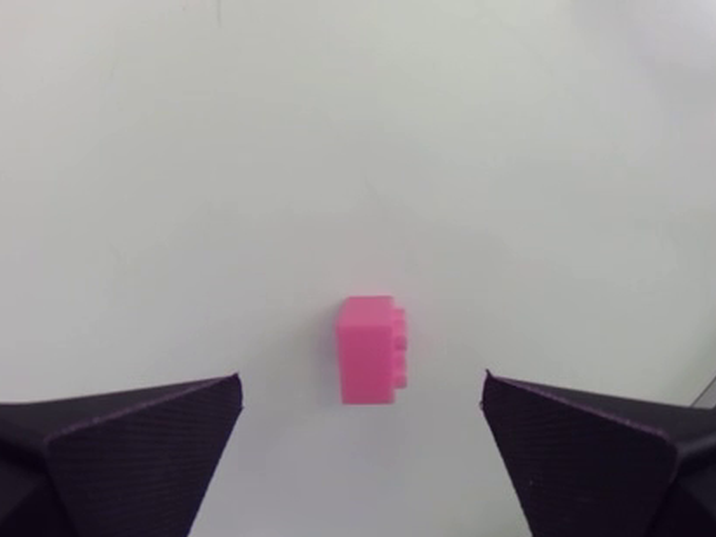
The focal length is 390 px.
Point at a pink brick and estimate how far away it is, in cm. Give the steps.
Position in the image: (372, 348)
Edges: (336, 350), (405, 350)
Size in pixels = 405 - 336 = 69 px
Actual size ≈ 2.5 cm
Distance = focal length × actual size / size in pixels = 390 × 2.5 / 69 = 14.1 cm
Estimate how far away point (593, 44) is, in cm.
12.2
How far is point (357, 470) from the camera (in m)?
0.186
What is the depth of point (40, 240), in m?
0.168
